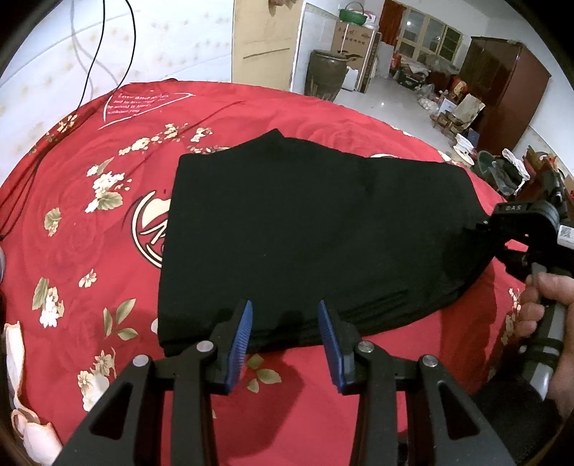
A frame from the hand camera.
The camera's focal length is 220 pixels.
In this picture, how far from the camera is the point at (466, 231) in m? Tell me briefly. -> That's 0.207m.
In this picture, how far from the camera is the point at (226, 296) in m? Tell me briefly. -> That's 0.158m.
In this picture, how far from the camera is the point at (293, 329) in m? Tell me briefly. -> That's 0.150m.
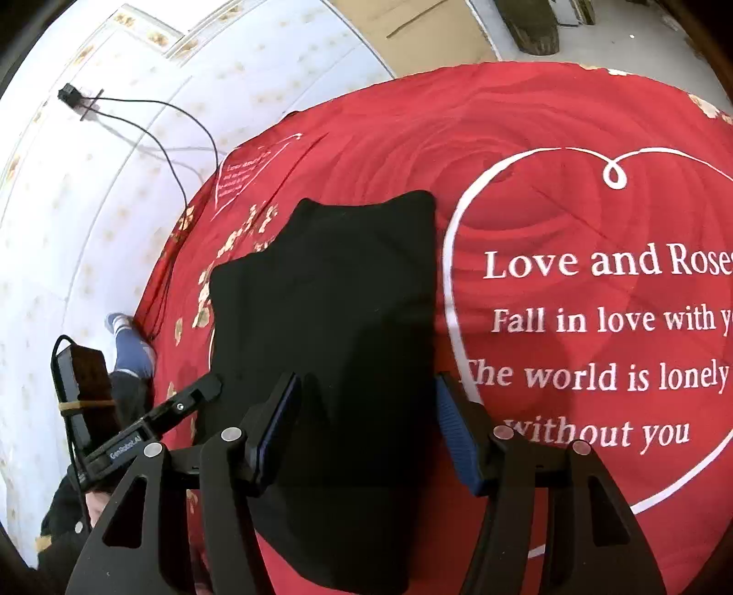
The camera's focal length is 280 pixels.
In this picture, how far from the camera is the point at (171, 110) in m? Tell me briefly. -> That's 0.389m.
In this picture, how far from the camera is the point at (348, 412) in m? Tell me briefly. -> That's 0.127m.
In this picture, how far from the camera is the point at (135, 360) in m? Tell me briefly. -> That's 0.420m.
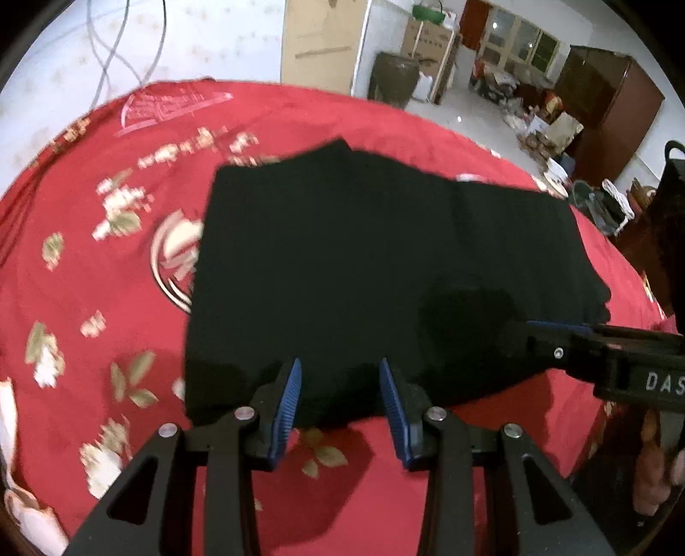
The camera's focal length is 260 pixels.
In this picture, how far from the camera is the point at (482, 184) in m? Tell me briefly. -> That's 0.241m.
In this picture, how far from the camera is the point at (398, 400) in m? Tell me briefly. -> That's 0.084m.
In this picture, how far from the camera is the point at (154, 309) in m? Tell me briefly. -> That's 0.145m.
